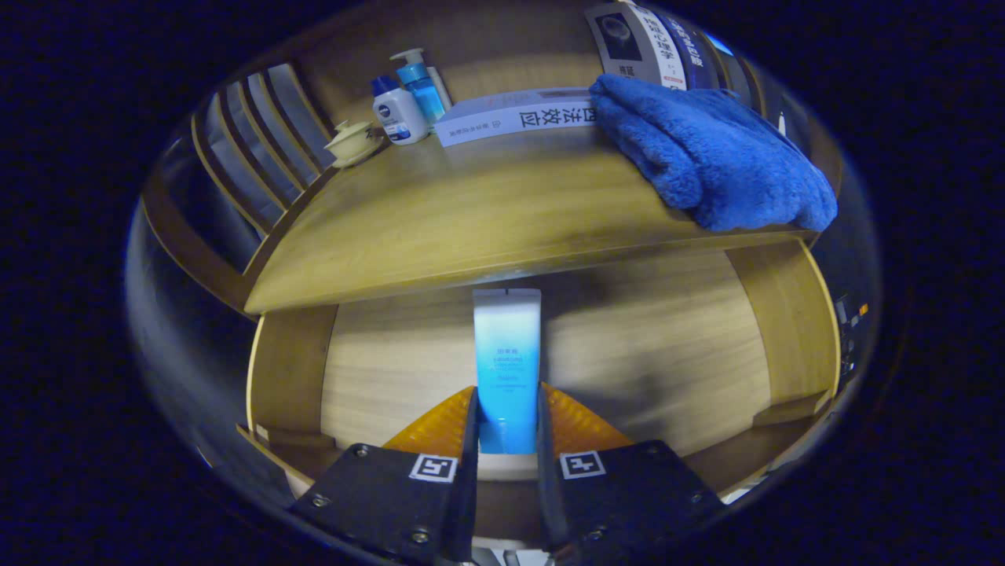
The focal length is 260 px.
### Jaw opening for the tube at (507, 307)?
3.2 cm.

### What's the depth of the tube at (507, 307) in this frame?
13.2 cm.

